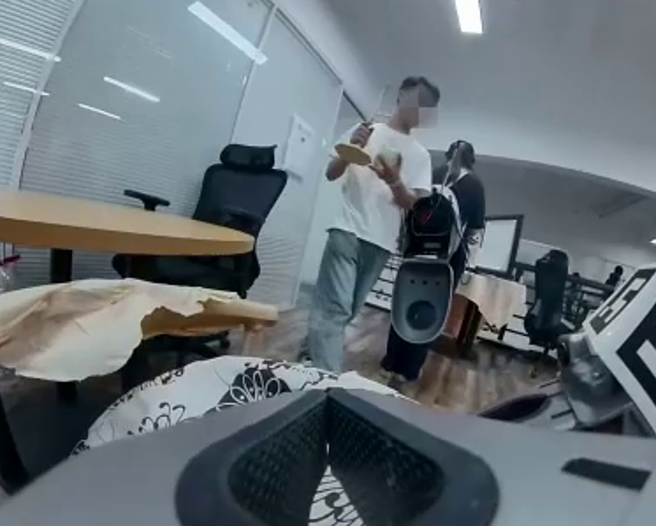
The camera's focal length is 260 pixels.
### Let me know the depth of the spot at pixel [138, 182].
109.2 cm.

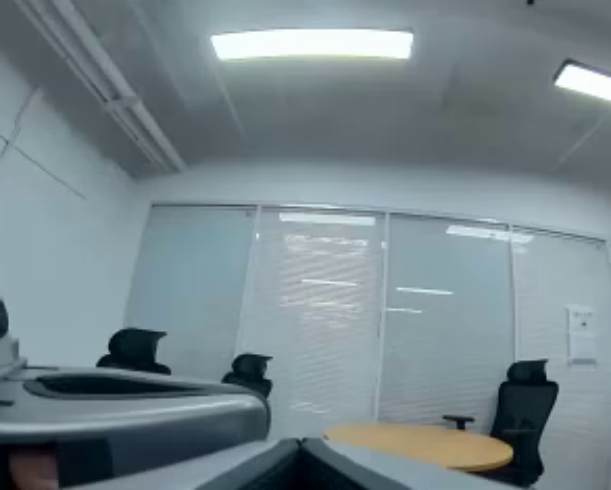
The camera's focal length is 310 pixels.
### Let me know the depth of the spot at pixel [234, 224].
265.0 cm.

